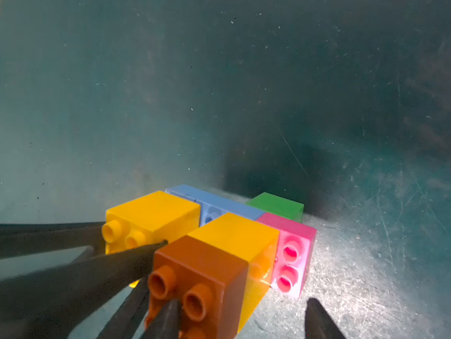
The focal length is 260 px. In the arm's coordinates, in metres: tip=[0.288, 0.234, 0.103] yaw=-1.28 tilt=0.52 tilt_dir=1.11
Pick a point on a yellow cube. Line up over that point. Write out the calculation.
Yellow cube: at (158, 217)
Going straight down, the gripper lands at: (235, 317)
Offset right in the picture ~ -0.042 m
Offset up in the picture ~ 0.026 m
Picture right, in the arm's axes = (cos(yaw), sin(yaw)) = (cos(-1.28), sin(-1.28)) = (0.287, -0.958)
Picture up, in the arm's axes = (-sin(yaw), cos(yaw)) = (0.958, 0.287)
Move = offset right * picture right + offset up * picture up = -0.042 * (0.287, -0.958) + 0.026 * (0.958, 0.287) = (0.013, 0.048) m
New position = tip + move = (0.288, 0.234) + (0.013, 0.048) = (0.301, 0.282) m
Length of the move = sqrt(0.013**2 + 0.048**2) = 0.050 m
Lined up before moving (within 0.02 m)? 0.050 >= 0.02, so no
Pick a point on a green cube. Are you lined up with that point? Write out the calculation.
Green cube: at (285, 205)
Going straight down, the gripper lands at: (235, 317)
Offset right in the picture ~ 0.002 m
Offset up in the picture ~ 0.021 m
Picture right, in the arm's axes = (cos(yaw), sin(yaw)) = (cos(-1.28), sin(-1.28)) = (0.287, -0.958)
Picture up, in the arm's axes = (-sin(yaw), cos(yaw)) = (0.958, 0.287)
Move = offset right * picture right + offset up * picture up = 0.002 * (0.287, -0.958) + 0.021 * (0.958, 0.287) = (0.021, 0.004) m
New position = tip + move = (0.288, 0.234) + (0.021, 0.004) = (0.309, 0.238) m
Length of the move = sqrt(0.021**2 + 0.004**2) = 0.021 m
Lined up (within 0.02 m)? 0.021 >= 0.02, so no
